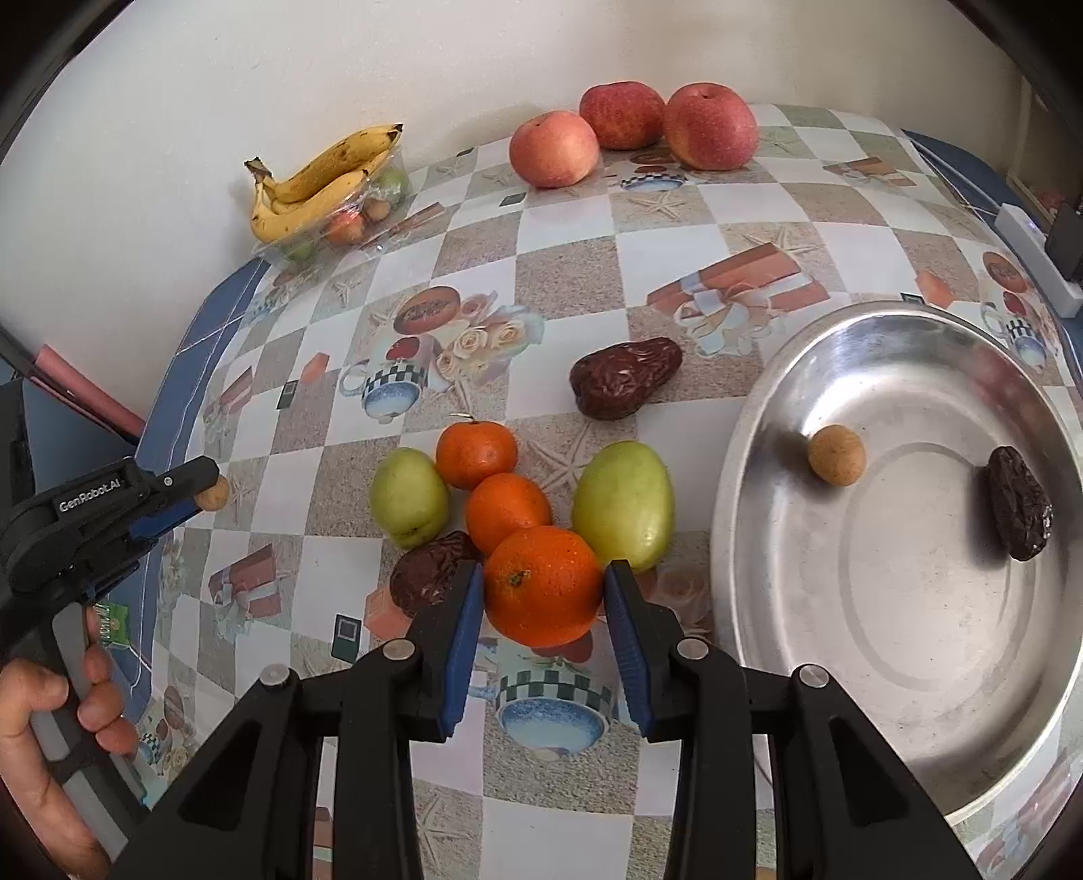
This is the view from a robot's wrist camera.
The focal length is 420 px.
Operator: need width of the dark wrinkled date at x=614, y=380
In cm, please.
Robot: Roughly 2.9 centimeters
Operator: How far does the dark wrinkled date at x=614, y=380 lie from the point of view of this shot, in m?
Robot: Roughly 0.170 meters
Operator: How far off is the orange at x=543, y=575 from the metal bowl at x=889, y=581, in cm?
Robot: Roughly 14.9 centimeters
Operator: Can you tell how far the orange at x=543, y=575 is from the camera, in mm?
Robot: Roughly 116 millimeters
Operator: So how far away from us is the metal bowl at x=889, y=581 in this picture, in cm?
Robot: Roughly 12.5 centimeters
